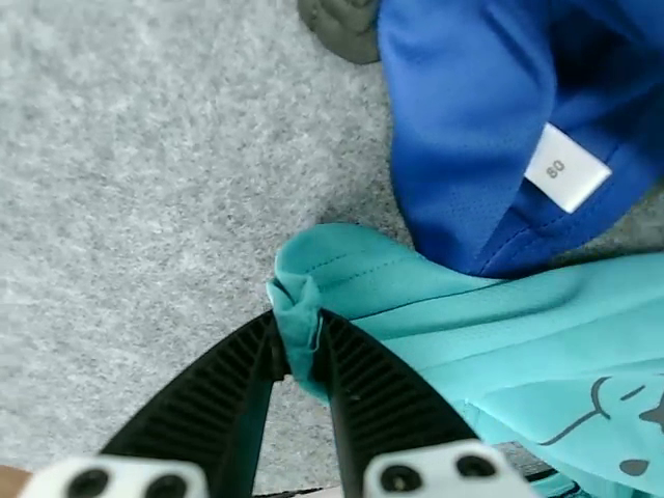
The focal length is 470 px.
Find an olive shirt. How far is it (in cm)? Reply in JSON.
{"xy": [342, 27], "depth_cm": 10.4}
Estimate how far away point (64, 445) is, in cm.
20.7
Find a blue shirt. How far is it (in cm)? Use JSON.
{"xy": [487, 104], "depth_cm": 11.3}
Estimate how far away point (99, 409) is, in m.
0.194
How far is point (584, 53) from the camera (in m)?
0.113
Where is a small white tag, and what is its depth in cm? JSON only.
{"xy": [566, 165], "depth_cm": 11.5}
